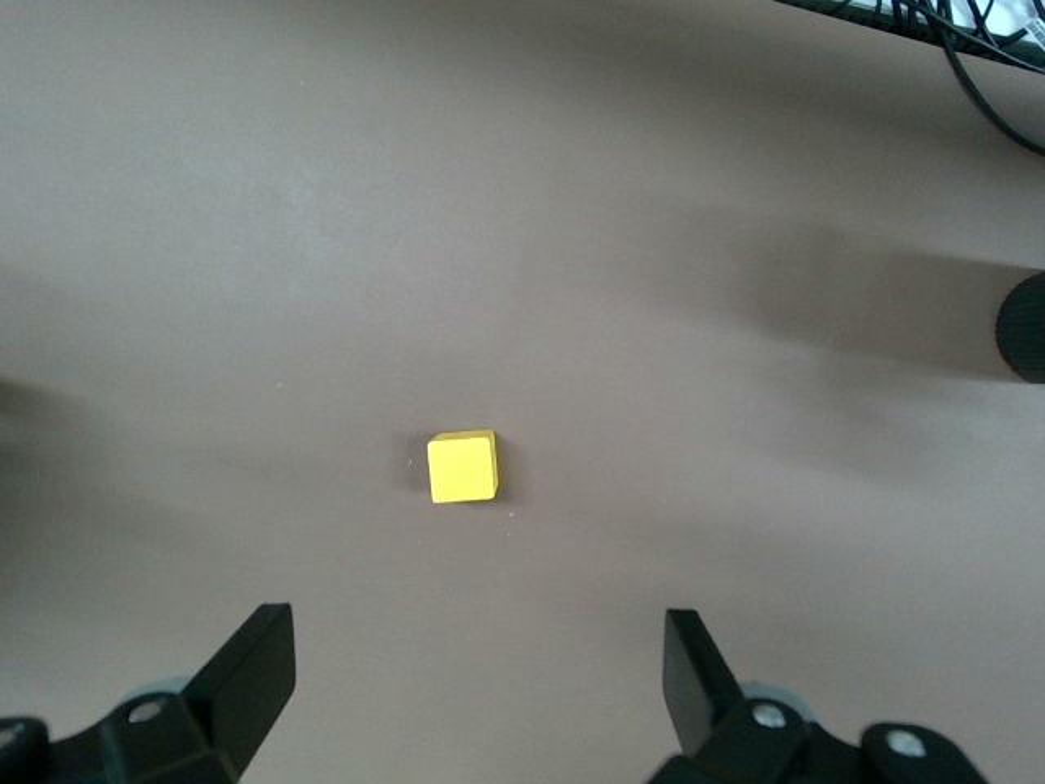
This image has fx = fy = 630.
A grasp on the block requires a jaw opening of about 5.1 cm.
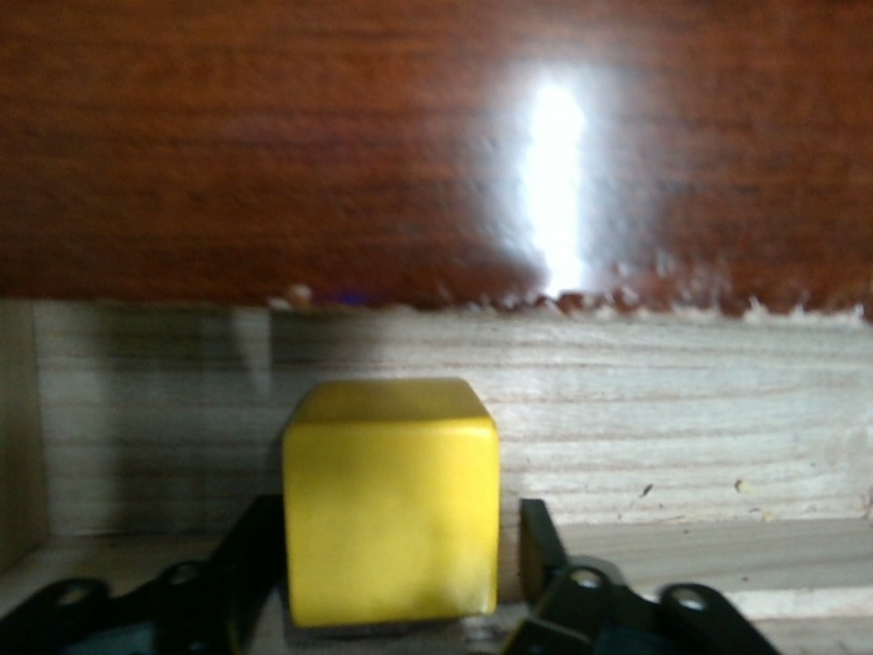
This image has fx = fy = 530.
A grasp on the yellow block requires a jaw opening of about 5.0 cm.
